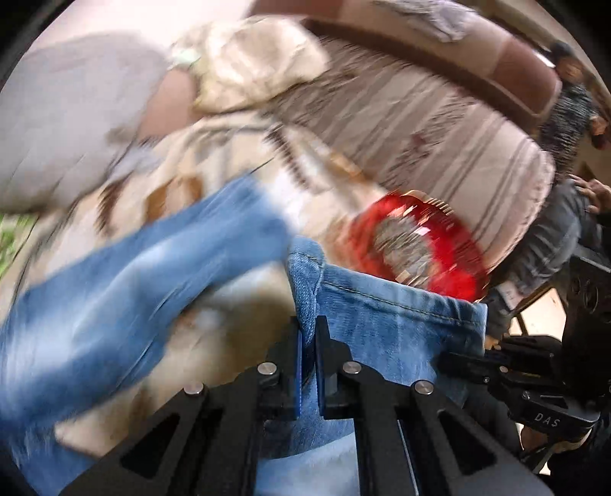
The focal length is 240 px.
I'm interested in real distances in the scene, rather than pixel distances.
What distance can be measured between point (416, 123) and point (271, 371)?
0.481 m

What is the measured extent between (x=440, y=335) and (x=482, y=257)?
24.8 centimetres

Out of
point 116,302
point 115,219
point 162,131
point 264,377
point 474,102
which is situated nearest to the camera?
point 264,377

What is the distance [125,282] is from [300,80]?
1.881 feet

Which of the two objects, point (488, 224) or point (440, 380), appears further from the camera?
point (488, 224)

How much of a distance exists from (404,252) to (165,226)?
30.7 cm

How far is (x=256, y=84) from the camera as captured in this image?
453 millimetres

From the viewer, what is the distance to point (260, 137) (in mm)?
425

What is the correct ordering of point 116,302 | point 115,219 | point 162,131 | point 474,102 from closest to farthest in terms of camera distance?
point 116,302
point 115,219
point 474,102
point 162,131

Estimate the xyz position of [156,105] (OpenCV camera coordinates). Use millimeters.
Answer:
(-318, -339, 346)

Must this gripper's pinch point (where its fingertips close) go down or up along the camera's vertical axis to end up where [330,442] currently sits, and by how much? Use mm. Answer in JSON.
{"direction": "down", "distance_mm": 70}

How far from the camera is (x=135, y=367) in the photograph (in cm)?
14.4

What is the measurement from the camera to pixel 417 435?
46 millimetres

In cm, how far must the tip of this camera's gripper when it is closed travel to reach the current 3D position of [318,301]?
1.7

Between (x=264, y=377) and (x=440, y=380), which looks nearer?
(x=264, y=377)

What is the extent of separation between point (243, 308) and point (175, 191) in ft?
0.708

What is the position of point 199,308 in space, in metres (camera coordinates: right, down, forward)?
(-0.095, 0.041, 0.197)

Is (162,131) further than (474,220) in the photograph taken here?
Yes

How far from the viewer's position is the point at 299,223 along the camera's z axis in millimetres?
305

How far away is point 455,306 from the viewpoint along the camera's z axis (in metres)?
0.133

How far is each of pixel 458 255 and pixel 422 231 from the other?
0.246 ft

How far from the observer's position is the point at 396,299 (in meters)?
0.144

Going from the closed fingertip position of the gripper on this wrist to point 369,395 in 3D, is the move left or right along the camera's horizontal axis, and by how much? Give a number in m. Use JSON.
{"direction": "right", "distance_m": 0.019}

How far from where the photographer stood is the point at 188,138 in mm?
388

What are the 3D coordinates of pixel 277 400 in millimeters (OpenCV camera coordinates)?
(-8, 42, 63)

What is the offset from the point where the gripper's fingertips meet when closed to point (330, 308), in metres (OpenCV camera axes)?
(0.016, -0.007, 0.008)

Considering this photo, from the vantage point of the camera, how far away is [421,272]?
0.295 metres
